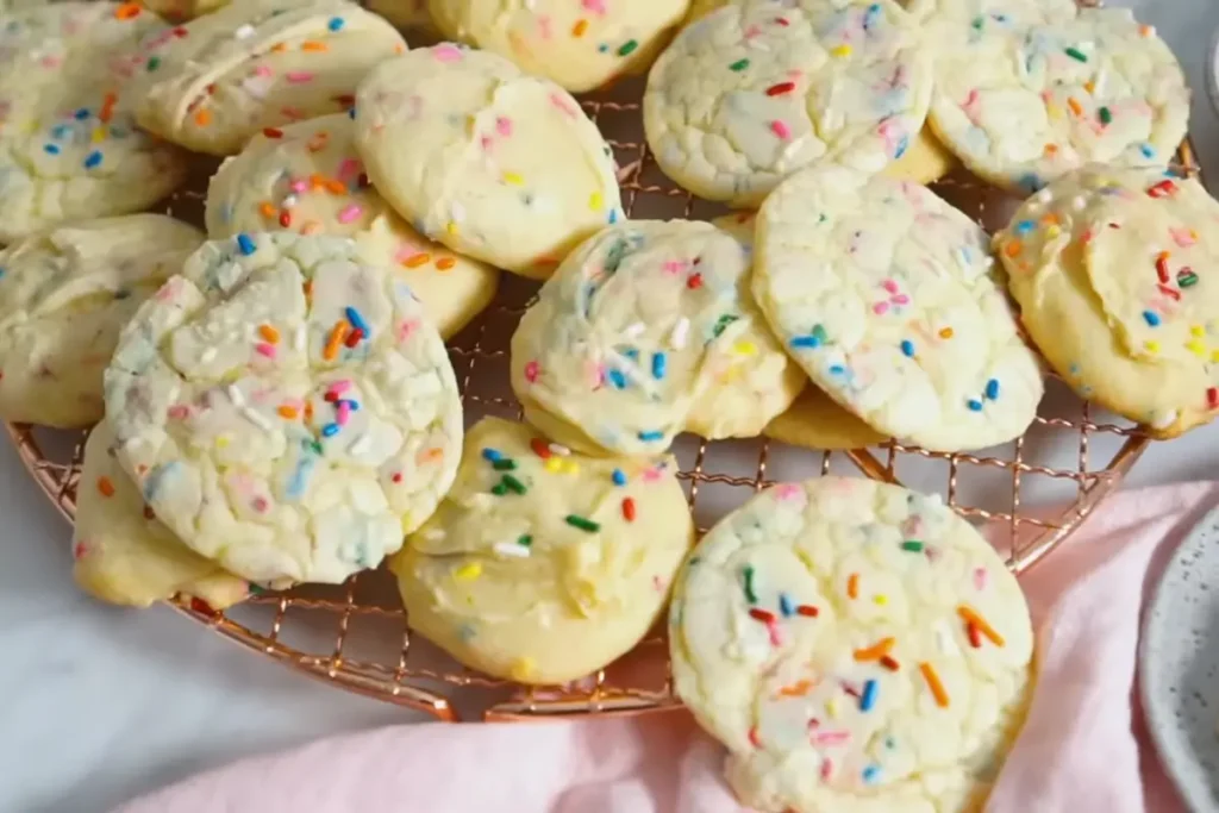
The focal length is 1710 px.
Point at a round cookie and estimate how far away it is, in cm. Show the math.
Location: (287, 407)
Edge pixels: (164, 286), (406, 531)
Size in the image = √((406 - 164)² + (531 - 286)²) = 344 px
Actual size ≈ 6.8 cm
Depth = focal length · actual size / size in the image = 1710 · 6.8 / 344 = 33.8 cm
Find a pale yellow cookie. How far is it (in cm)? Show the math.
Location: (544, 557)
Edge pixels: (405, 604), (688, 508)
Size in the image = √((688 - 405)² + (604 - 508)²) = 299 px
Actual size ≈ 5.9 cm
Depth = focal length · actual size / size in the image = 1710 · 5.9 / 299 = 33.7 cm
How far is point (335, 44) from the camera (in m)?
0.384
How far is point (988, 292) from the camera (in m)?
0.356
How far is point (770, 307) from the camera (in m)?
0.338
